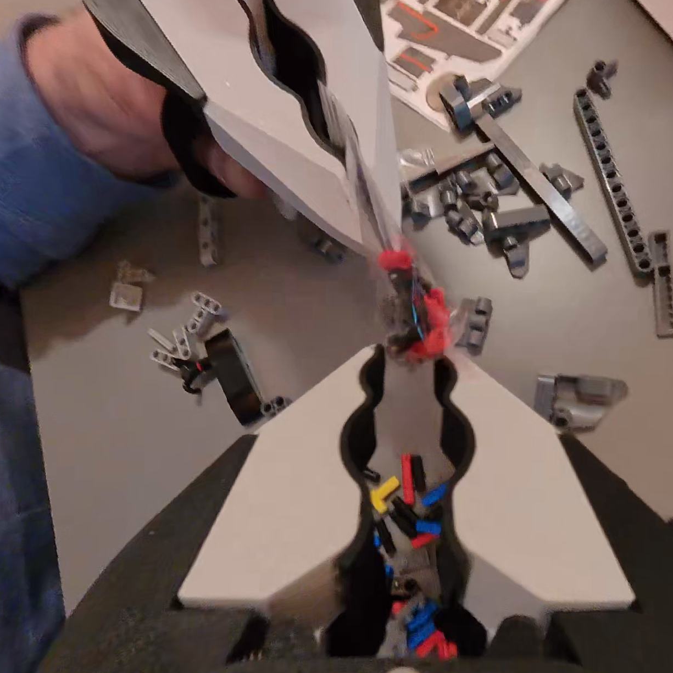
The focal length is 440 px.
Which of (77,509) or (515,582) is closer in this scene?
(515,582)

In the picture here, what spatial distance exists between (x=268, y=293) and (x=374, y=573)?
0.168 m

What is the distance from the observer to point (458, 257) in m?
0.232

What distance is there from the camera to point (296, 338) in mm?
260

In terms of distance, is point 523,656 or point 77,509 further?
point 77,509

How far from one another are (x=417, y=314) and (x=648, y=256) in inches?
5.30

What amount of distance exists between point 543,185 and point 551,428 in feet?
0.549

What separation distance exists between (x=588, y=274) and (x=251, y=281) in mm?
190

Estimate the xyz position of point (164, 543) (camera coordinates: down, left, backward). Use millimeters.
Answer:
(33, 27, -72)

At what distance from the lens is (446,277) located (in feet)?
0.757

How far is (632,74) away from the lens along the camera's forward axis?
0.722ft

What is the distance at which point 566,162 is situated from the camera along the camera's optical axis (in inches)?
8.72

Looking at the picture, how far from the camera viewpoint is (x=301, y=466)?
0.279ft

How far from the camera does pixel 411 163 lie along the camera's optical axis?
0.849 ft

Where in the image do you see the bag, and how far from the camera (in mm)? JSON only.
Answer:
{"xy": [414, 313], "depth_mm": 121}

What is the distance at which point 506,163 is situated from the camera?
232 mm

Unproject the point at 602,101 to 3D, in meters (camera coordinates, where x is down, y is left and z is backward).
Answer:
(-0.119, -0.136, -0.222)
